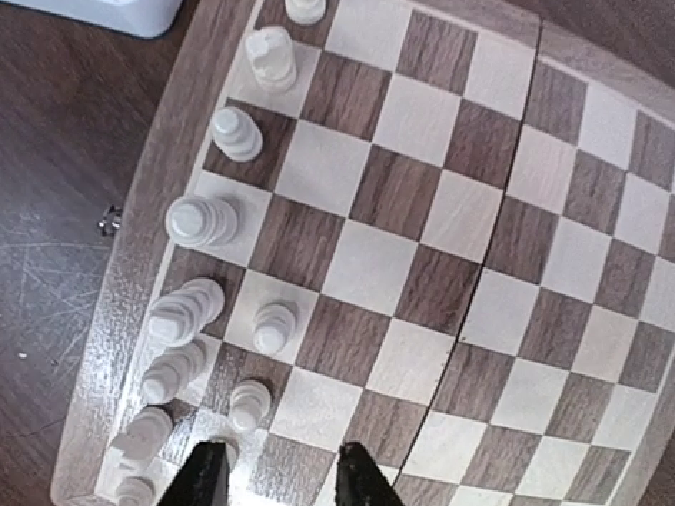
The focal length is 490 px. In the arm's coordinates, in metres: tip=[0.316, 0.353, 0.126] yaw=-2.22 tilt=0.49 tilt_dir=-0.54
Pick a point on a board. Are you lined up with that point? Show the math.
Board: at (478, 202)
Where the gripper would land: (291, 362)
Error right in the image ≈ 0.075 m
Error up in the image ≈ 0.061 m
Image right, in the arm's axes = (cos(yaw), sin(yaw)) = (cos(-2.22), sin(-2.22)) = (-0.605, -0.797)
Image up, in the arm's axes = (-sin(yaw), cos(yaw)) = (0.797, -0.605)
Move = error right × image right + error up × image up = 0.075 × (-0.605, -0.797) + 0.061 × (0.797, -0.605) = (0.003, -0.097) m
Target = tip + move = (0.316, 0.353) + (0.003, -0.097) = (0.319, 0.256) m
Distance to move = √(0.003² + (-0.097)²) = 0.097 m
Lined up (within 0.02 m)? 0.097 ≥ 0.02, so no
